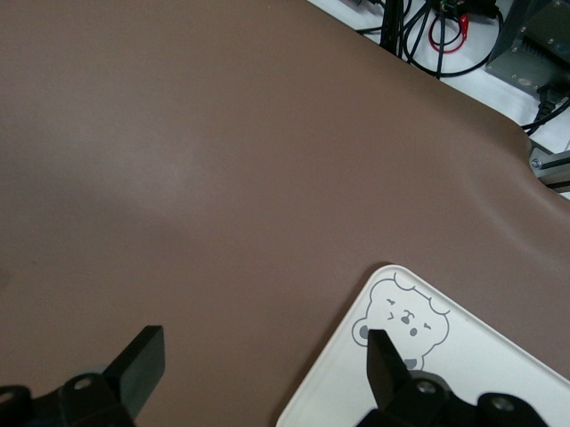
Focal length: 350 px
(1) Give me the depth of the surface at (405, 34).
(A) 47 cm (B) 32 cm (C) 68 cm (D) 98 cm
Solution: A
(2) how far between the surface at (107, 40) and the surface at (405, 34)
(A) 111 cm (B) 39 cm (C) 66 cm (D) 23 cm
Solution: B
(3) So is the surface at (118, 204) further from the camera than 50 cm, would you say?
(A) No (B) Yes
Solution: A
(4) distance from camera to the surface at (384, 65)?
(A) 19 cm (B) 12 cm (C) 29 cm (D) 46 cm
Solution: D
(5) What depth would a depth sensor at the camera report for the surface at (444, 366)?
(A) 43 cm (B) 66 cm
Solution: A
